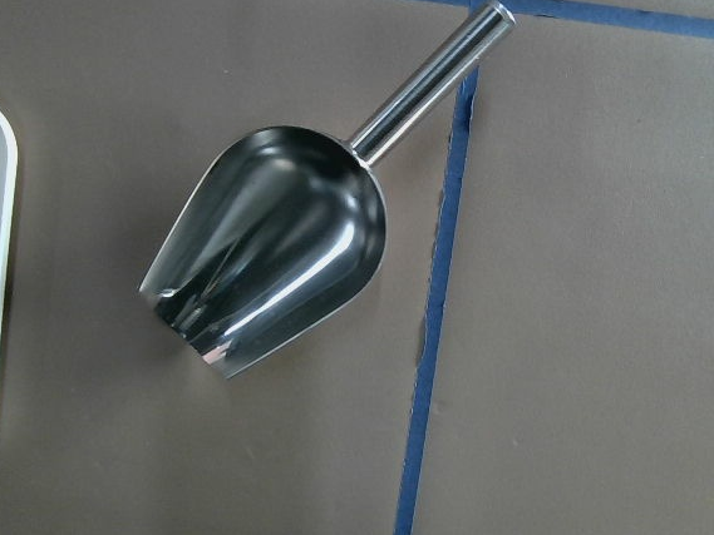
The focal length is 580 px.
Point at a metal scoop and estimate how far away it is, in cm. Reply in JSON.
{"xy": [276, 241], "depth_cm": 29.8}
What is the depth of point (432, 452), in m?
0.34
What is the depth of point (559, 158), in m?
0.32
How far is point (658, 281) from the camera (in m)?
0.33
